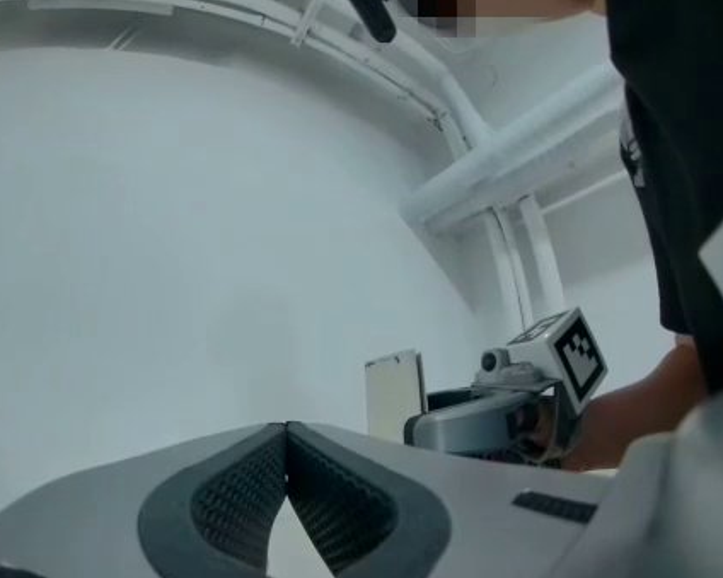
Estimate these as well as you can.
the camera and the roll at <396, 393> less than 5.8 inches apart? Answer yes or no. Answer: No
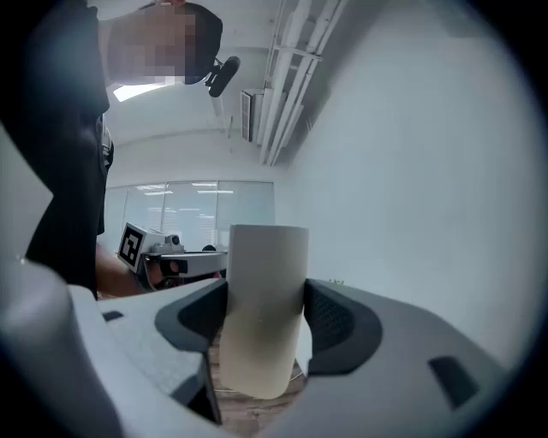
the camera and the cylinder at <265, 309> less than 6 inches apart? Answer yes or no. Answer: Yes
